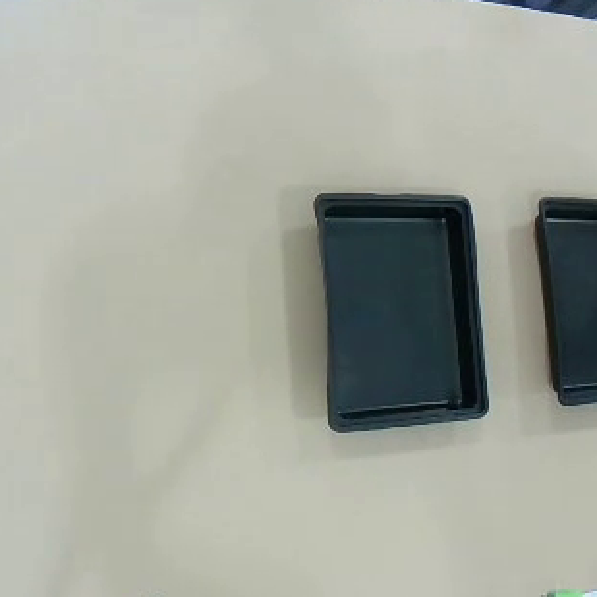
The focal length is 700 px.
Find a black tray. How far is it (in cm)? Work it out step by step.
Location: (406, 364)
Edges: (328, 313), (478, 304)
Apparent span = √((478 - 328)² + (313 - 304)²) = 150 px
Actual span ≈ 12.8 cm
Distance = focal length × actual span / apparent span = 700 × 12.8 / 150 = 59.7 cm
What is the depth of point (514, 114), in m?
0.62
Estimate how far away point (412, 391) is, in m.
0.59
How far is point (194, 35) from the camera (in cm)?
53.3
